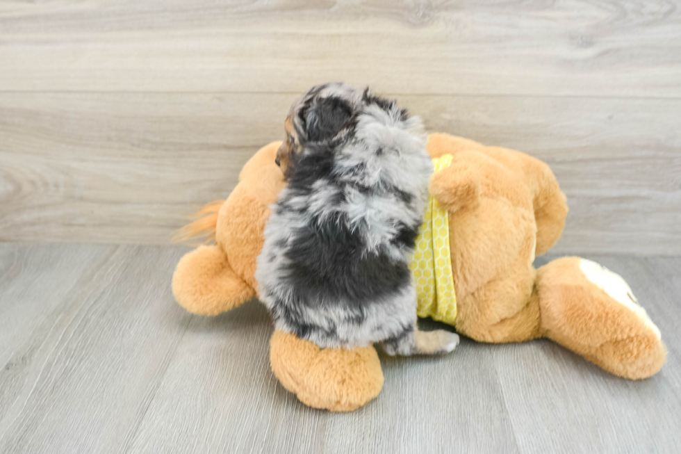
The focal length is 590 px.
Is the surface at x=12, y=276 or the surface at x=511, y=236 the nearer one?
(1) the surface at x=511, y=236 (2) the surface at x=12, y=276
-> 1
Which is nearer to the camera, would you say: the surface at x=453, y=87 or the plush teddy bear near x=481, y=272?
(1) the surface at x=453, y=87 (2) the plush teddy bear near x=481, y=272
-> 2
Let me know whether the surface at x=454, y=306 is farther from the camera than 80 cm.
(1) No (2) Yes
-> 1
